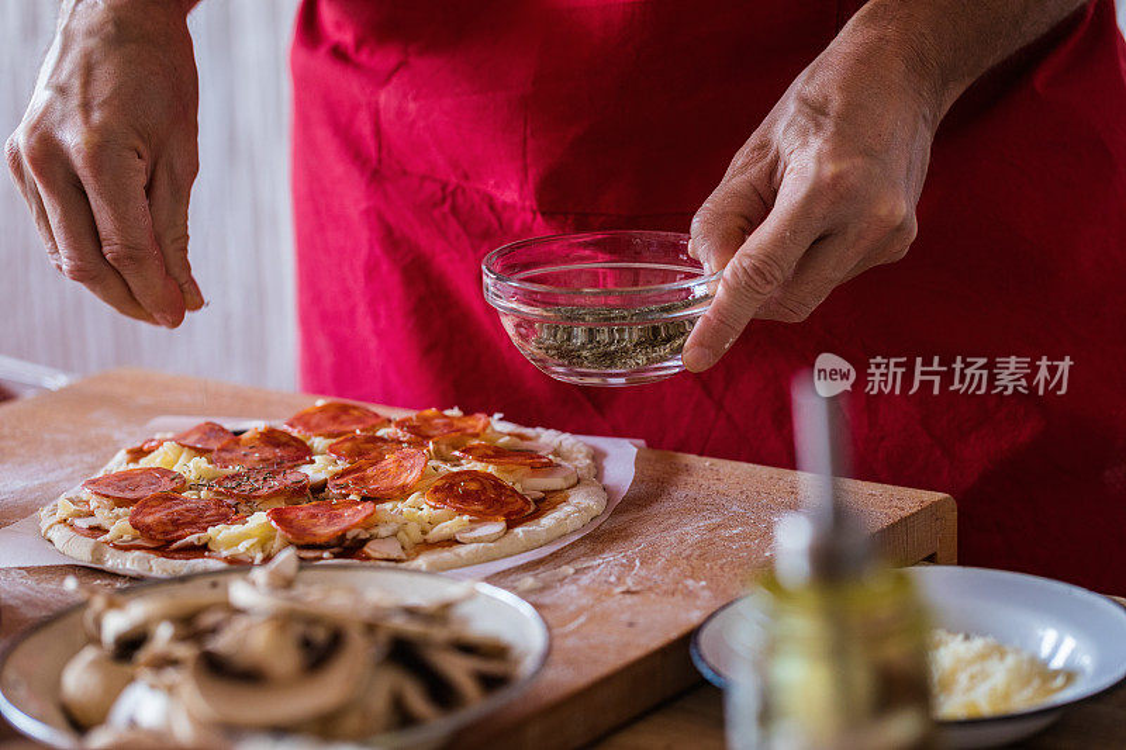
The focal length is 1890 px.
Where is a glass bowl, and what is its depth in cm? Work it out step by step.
Pixel: (600, 304)
Edge pixels: (484, 296), (707, 307)
Size in the image = √((707 − 484)² + (307 − 296)²) = 223 px
True size ≈ 11.1 cm
Depth = focal length × true size / size in the image = 1890 × 11.1 / 223 = 94.1 cm
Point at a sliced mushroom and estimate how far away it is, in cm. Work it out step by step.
Pixel: (279, 694)
Edge pixels: (186, 707), (365, 671)
Size in the image = √((365 − 186)² + (707 − 671)²) = 183 px
True size ≈ 6.0 cm
Depth = focal length × true size / size in the image = 1890 × 6.0 / 183 = 62.0 cm
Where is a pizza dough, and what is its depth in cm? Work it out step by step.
Pixel: (344, 508)
Edge pixels: (40, 512), (593, 474)
Size in the image = √((593 − 40)² + (512 − 474)²) = 554 px
True size ≈ 28.6 cm
Depth = focal length × true size / size in the image = 1890 × 28.6 / 554 = 97.6 cm
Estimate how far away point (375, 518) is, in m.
0.931
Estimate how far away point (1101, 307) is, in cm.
106.5
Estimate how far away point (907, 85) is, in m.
0.940
